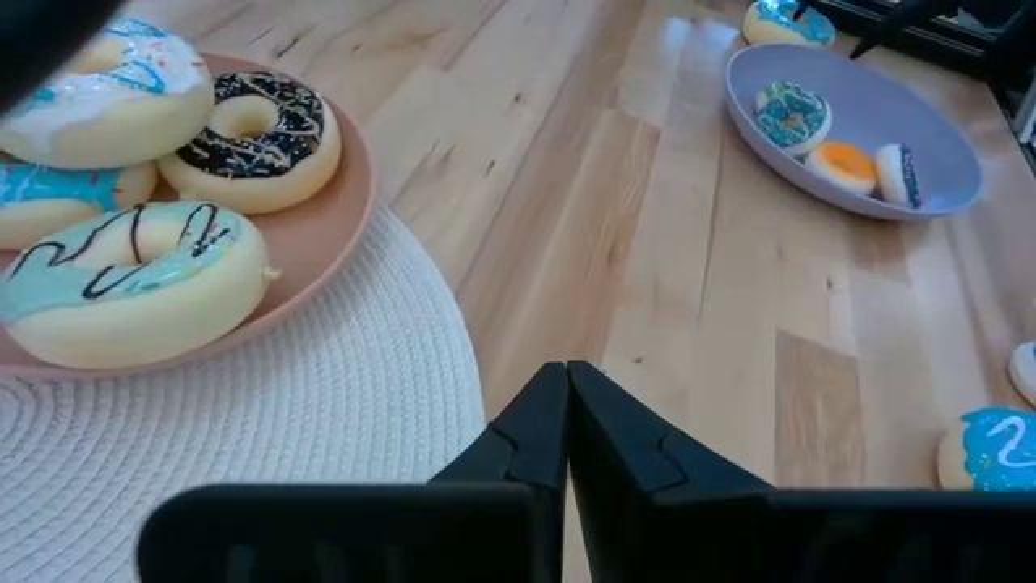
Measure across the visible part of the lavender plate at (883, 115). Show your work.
True size ~ 19.0 cm
Edge pixels: (727, 74), (976, 199)
Size in pixels = sqrt((976 - 727)**2 + (199 - 74)**2) = 279 px
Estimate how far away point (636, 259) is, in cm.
29.2
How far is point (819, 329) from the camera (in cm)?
28.8
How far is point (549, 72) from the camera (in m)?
0.39
